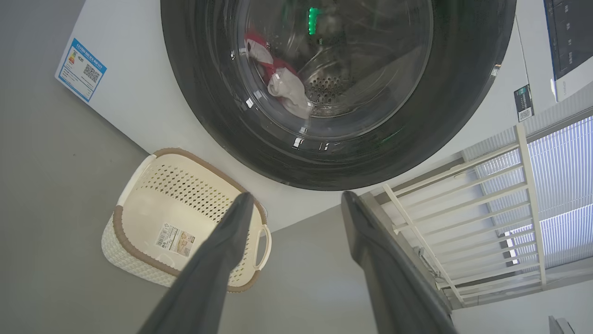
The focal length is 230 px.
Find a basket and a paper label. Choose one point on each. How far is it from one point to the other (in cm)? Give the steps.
Basket: pixel (178, 196), depth ≈ 55.1 cm
Paper label: pixel (176, 240), depth ≈ 51.8 cm
Offset across the image ≈ 10.0 cm
Depth offset = 55.1 − 51.8 = 3.3 cm
Straight-line distance = √(offset across the image² + depth offset²) = √(10.0² + 3.3²) = 10.5 cm
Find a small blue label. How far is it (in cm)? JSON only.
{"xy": [83, 70], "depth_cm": 41.3}
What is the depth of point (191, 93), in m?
0.378
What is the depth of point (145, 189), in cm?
50.5
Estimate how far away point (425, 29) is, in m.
0.313
